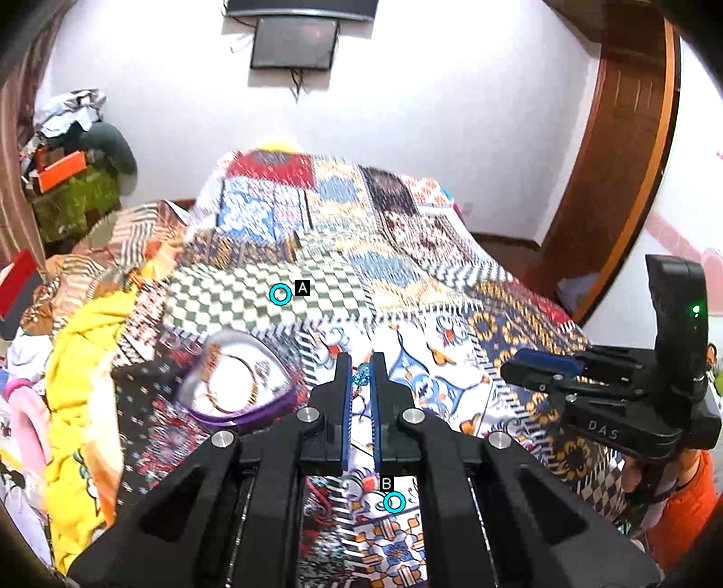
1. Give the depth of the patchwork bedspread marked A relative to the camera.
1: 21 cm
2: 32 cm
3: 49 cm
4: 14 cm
2
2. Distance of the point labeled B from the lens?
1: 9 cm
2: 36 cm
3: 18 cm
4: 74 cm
3
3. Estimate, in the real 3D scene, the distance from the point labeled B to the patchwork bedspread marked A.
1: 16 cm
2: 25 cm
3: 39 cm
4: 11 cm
2
